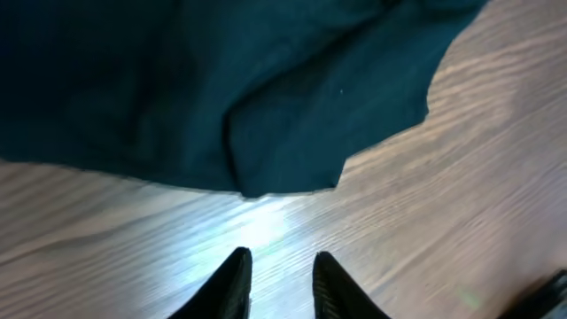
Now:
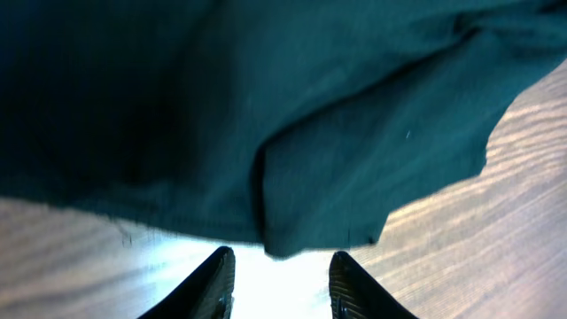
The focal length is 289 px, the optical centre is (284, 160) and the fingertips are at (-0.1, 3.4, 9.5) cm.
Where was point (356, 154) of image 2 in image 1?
[301, 111]
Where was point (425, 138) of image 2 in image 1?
[358, 94]
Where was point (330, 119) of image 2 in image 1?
[278, 86]
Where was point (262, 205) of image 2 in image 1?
[232, 160]
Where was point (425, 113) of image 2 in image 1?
[356, 73]
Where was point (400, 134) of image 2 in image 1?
[335, 92]
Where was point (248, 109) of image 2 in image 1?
[211, 85]
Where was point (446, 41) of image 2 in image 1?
[372, 11]
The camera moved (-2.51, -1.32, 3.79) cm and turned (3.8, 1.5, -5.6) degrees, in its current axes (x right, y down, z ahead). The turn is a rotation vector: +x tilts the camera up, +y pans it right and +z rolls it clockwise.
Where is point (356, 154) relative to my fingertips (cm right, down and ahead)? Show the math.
Match in image 1: (301, 111)
Lens distortion: small
Without the rotation = (301, 111) rotated by (-3.8, -1.5, 5.6) degrees = (297, 132)
Shift in x = 297 - 356 = -59 px
Pixels from centre = 297 - 284 = 13 px
Depth = (focal length * move right - pixels from centre * move ahead) / shift = (289 * (-2.51) - 13 * 3.79) / (-59) = (-725.39 - 49.27) / (-59) = -774.66 / (-59) = 13.1 cm
Right of the camera = (x - centre x) * depth / focal length = (356 - 284) * 13.1 / 289 = 3.3 cm
Down from the camera = (y - centre y) * depth / focal length = (154 - 160) * 13.1 / 289 = -0.3 cm
From the fingertips = (right, down, depth) - fingertips = (3.3, -0.3, 13.1) - (-0.1, 3.4, 9.5) = (3.4, -3.7, 3.6) cm
Between the fingers? no
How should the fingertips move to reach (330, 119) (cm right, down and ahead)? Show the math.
Match in image 1: (278, 86)
Lens distortion: small
Without the rotation = (278, 86) rotated by (-3.8, -1.5, 5.6) degrees = (277, 105)
Shift in x = 277 - 330 = -53 px
Pixels from centre = 277 - 284 = -7 px
Depth = (focal length * move right - pixels from centre * move ahead) / shift = (289 * (-2.51) - (-7) * 3.79) / (-53) = (-725.39 - (-26.53)) / (-53) = -698.86 / (-53) = 13.2 cm
Right of the camera = (x - centre x) * depth / focal length = (330 - 284) * 13.2 / 289 = 2.1 cm
Down from the camera = (y - centre y) * depth / focal length = (119 - 160) * 13.2 / 289 = -1.9 cm
From the fingertips = (right, down, depth) - fingertips = (2.1, -1.9, 13.2) - (-0.1, 3.4, 9.5) = (2.2, -5.3, 3.7) cm
Between the fingers? no
